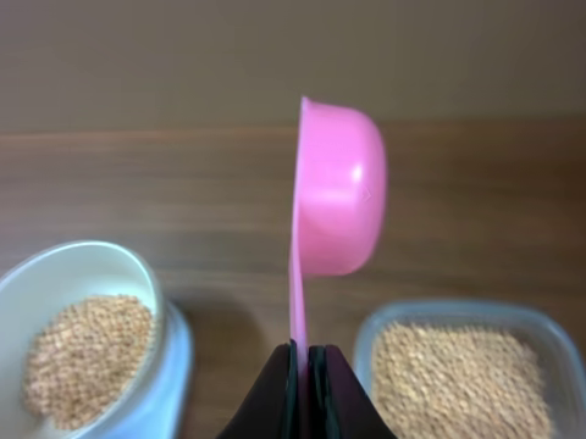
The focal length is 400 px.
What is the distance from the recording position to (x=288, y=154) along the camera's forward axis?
52.1 centimetres

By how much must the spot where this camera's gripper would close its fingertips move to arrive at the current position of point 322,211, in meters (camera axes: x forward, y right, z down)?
(0.023, 0.005, -0.037)

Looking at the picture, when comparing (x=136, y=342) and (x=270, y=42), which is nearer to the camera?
(x=136, y=342)

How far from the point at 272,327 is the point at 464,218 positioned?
0.24 m

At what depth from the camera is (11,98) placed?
22.46 inches

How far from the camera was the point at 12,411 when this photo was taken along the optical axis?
0.33 m

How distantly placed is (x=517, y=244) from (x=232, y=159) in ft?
1.17

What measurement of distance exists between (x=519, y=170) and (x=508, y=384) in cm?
26.0

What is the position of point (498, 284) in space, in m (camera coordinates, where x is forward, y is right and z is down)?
(0.385, 0.205, 0.065)

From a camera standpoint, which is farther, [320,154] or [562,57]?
[562,57]

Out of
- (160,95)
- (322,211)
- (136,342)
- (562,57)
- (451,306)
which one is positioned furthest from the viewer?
(160,95)

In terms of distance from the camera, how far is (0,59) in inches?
20.26

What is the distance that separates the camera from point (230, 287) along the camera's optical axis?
16.90 inches

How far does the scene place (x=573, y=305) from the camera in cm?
36.2

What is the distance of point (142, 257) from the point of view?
0.47 m

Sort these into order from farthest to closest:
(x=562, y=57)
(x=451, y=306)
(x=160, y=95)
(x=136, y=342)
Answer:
(x=160, y=95) → (x=562, y=57) → (x=136, y=342) → (x=451, y=306)

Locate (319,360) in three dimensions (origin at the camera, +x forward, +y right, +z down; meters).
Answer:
(0.083, 0.006, 0.030)

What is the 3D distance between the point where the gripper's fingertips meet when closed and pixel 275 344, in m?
0.30

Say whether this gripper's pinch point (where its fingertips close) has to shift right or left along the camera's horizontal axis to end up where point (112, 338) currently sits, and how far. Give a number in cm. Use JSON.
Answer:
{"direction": "left", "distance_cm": 16.8}

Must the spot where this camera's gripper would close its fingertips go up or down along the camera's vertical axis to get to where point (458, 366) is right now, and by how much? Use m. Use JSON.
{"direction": "down", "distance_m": 0.083}

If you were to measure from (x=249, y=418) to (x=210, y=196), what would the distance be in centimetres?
45.7

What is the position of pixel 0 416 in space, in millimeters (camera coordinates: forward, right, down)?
(321, -232, 157)

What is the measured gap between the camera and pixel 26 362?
14.31 inches

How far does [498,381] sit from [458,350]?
38 mm

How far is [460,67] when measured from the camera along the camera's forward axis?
454mm

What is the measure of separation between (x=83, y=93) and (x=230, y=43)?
0.23 m

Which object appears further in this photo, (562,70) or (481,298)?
(562,70)
